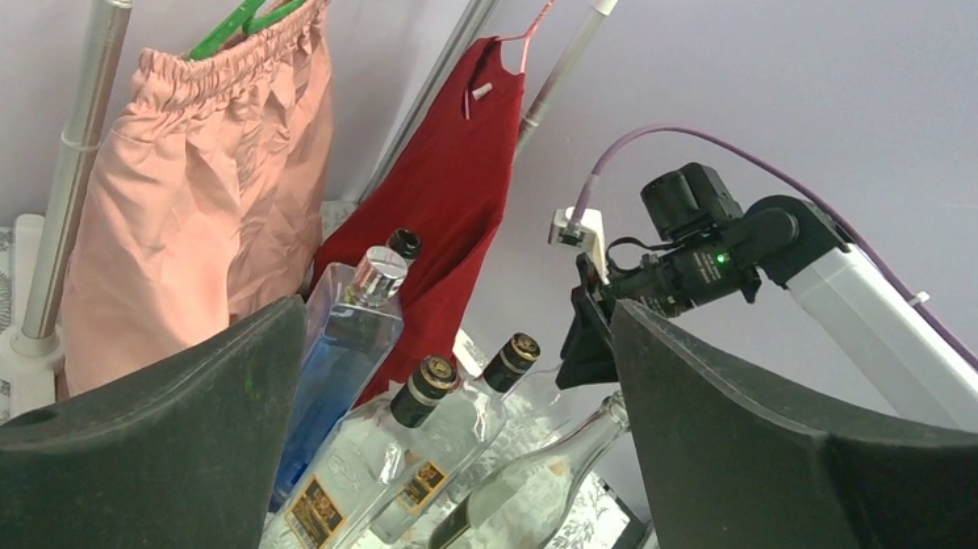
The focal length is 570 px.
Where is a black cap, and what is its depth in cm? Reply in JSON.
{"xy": [433, 378], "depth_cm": 39.9}
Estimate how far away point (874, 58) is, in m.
0.640
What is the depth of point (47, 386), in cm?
51.6
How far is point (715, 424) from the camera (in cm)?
8.9
